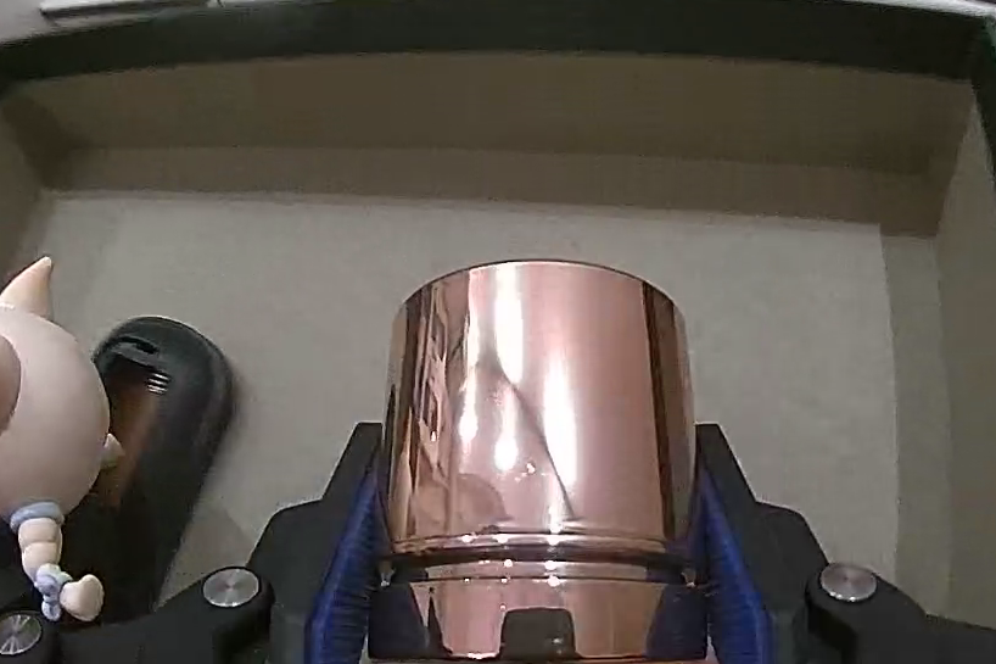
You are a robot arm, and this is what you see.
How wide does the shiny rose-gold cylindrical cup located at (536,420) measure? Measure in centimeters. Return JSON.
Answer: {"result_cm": 4.2}
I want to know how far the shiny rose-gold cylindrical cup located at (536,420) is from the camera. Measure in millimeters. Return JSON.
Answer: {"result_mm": 94}
